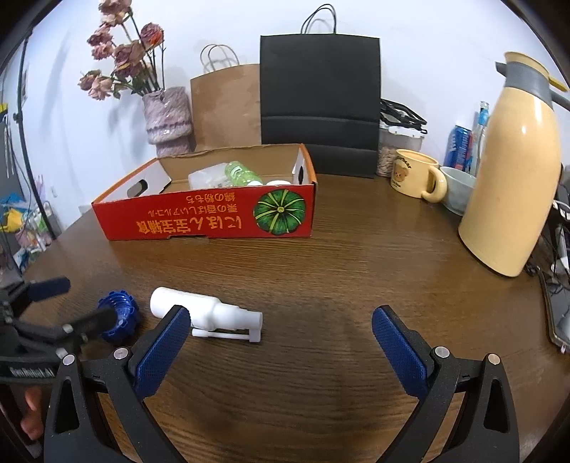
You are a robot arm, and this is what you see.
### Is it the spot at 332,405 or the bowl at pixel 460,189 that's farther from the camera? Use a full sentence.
Of the spot at 332,405 and the bowl at pixel 460,189, the more remote from the camera is the bowl at pixel 460,189.

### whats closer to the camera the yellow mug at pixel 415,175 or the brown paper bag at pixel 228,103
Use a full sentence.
In this photo, of the yellow mug at pixel 415,175 and the brown paper bag at pixel 228,103, the one closer to the camera is the yellow mug.

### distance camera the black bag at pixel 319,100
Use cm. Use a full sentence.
The black bag at pixel 319,100 appears at a camera distance of 36.6 cm.

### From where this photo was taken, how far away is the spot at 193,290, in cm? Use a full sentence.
Measured from the camera, the spot at 193,290 is 19.8 cm away.

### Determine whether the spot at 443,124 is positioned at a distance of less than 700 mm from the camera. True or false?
True

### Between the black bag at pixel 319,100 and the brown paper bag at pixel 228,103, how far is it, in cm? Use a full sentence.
The distance separating the brown paper bag at pixel 228,103 and the black bag at pixel 319,100 is roughly 21.8 cm.

